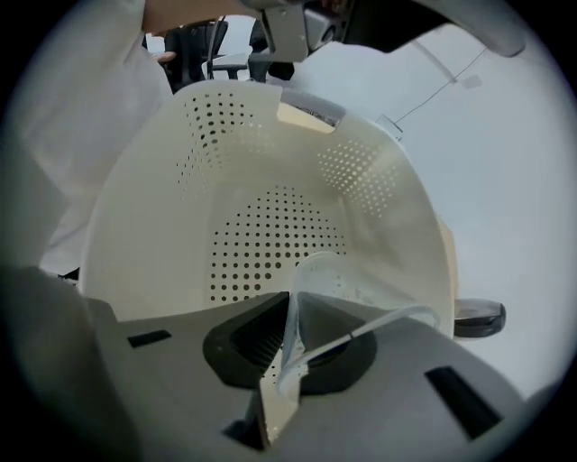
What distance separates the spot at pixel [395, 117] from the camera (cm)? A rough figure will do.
86

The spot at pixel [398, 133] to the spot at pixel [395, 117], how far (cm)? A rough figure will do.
17

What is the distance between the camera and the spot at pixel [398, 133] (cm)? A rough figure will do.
96

